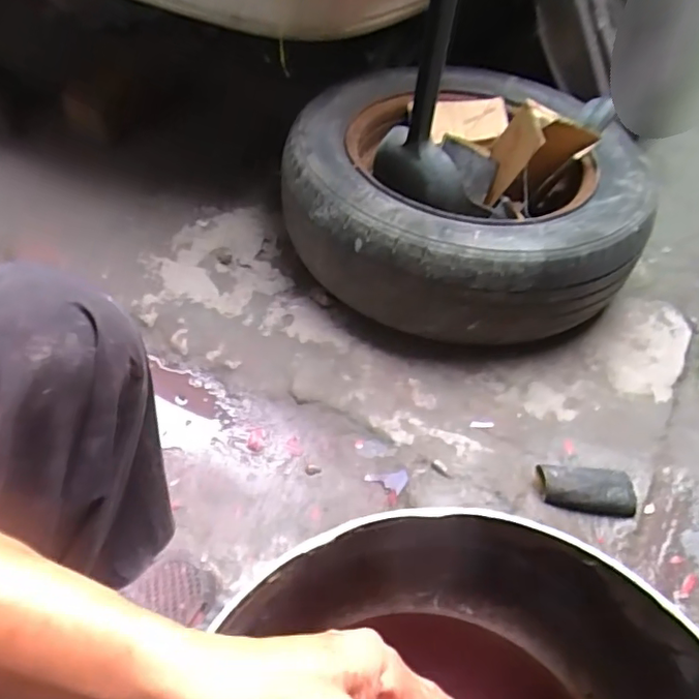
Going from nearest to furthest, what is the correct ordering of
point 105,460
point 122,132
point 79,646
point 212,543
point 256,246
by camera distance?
point 79,646 → point 105,460 → point 212,543 → point 256,246 → point 122,132

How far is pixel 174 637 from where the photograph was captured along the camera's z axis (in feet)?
0.847

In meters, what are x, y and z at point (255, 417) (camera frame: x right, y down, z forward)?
(-0.129, 0.093, 0.820)

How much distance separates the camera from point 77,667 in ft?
0.797

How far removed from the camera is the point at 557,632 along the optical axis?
16.64 inches

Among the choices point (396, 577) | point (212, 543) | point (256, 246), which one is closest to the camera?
point (396, 577)

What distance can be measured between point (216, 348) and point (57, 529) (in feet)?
1.841

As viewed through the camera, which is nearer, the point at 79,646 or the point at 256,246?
the point at 79,646

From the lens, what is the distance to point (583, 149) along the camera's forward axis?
92.4 centimetres

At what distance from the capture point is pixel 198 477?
76.7cm

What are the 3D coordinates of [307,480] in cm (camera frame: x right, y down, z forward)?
(-5.4, 16.8, 76.5)

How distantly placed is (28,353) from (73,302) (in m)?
0.038

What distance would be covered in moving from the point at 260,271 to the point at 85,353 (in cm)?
68.3

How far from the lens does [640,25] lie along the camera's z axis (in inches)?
39.71

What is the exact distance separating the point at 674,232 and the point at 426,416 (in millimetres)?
710

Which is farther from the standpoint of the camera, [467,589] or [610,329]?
[610,329]

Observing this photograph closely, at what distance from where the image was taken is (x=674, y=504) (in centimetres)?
76.2

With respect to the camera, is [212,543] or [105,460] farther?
[212,543]

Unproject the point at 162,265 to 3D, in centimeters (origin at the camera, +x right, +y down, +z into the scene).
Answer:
(-31.1, -14.0, 99.1)

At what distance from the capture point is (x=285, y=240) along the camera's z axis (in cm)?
101.5

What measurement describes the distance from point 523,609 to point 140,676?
28.3 centimetres

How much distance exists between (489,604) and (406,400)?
40.7cm

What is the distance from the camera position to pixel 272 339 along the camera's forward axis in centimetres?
90.4
